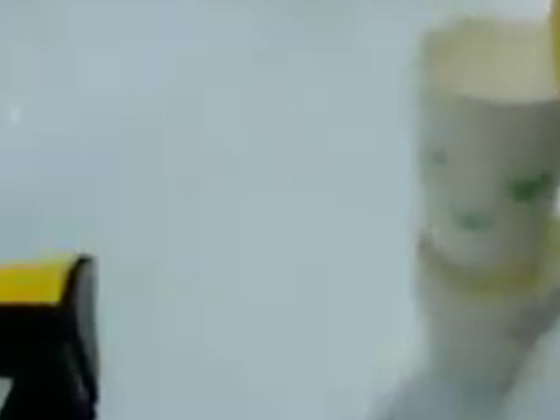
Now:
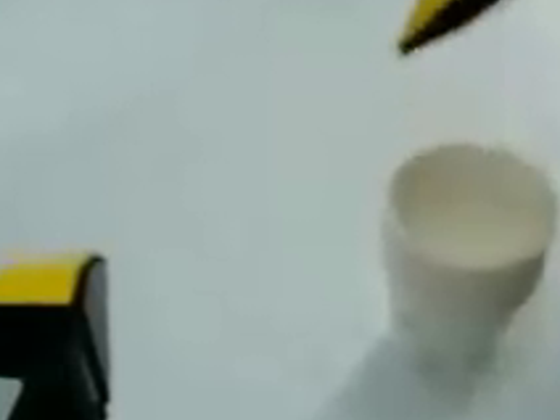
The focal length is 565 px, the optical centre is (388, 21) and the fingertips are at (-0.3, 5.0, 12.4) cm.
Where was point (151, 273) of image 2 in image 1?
[159, 297]
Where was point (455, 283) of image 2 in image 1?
[484, 312]
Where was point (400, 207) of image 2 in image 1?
[423, 238]
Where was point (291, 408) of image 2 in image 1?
out of view
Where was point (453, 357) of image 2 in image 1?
[482, 385]
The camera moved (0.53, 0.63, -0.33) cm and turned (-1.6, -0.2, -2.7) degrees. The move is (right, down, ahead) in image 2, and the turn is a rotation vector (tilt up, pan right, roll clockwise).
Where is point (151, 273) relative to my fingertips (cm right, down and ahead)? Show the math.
In image 1: (159, 297)
Lens distortion: too large to triangulate
Depth ≈ 29.8 cm
Right of the camera ≈ -14.4 cm
Down from the camera ≈ 15.4 cm
From the fingertips = (right, down, depth) − fingertips = (-14.4, 15.4, 29.8) − (-0.3, 5.0, 12.4) = (-14.1, 10.4, 17.4) cm
Would closing now pinch that exact spot? no
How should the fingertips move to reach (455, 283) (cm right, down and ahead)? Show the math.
In image 1: (484, 312)
Lens distortion: too large to triangulate
Depth ≈ 19.7 cm
Right of the camera ≈ 2.6 cm
Down from the camera ≈ 10.0 cm
From the fingertips = (right, down, depth) − fingertips = (2.6, 10.0, 19.7) − (-0.3, 5.0, 12.4) = (2.9, 5.0, 7.3) cm
Would closing now pinch that exact spot? no
